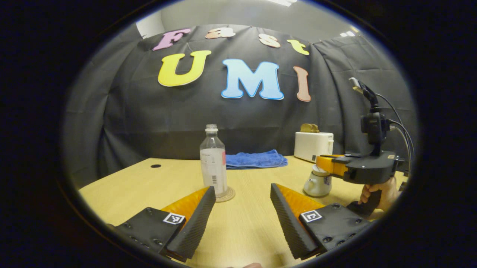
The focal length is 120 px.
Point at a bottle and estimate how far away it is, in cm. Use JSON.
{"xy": [212, 147], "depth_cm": 28.2}
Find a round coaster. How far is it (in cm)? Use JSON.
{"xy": [227, 196], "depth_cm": 29.1}
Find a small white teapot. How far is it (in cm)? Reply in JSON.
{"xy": [317, 187], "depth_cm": 22.2}
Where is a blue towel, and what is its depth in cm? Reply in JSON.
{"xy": [269, 159], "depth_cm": 58.1}
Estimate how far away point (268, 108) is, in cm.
68.0
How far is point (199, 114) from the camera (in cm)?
62.8
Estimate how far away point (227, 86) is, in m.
0.631
